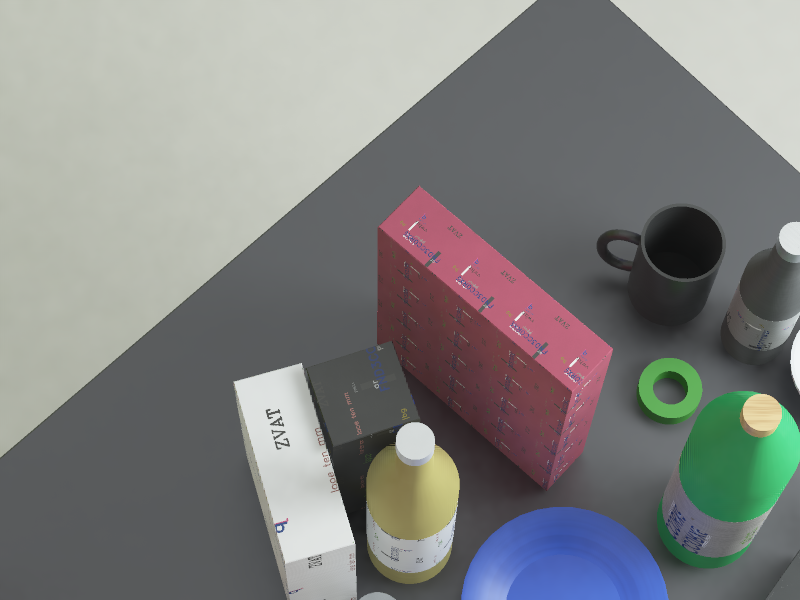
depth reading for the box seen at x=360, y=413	5.9 feet
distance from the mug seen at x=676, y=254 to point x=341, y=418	1.4 feet
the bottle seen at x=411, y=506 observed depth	5.8 feet
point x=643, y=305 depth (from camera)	6.7 feet
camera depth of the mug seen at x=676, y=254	6.8 feet
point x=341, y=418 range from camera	5.9 feet
